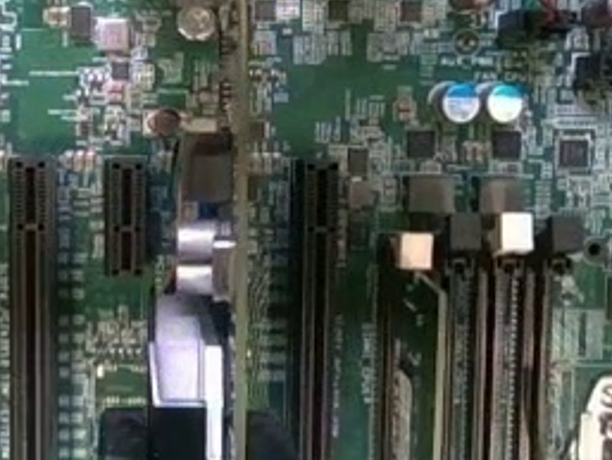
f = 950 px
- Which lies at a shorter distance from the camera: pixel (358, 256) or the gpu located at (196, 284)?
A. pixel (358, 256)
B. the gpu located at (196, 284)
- B
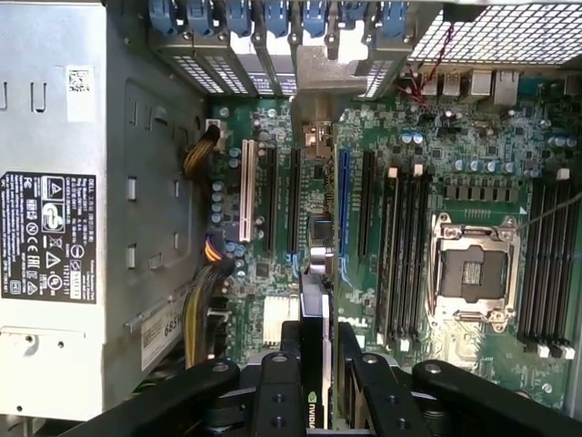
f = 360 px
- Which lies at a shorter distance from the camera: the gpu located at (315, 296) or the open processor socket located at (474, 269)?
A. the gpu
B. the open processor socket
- A
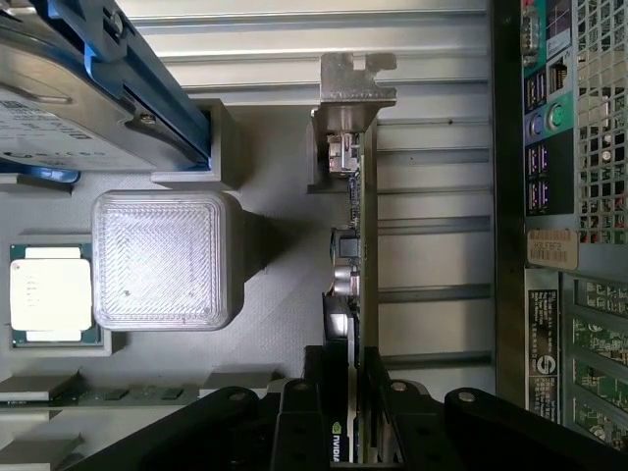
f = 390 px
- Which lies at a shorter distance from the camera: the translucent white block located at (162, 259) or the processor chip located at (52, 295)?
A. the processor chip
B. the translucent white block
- B
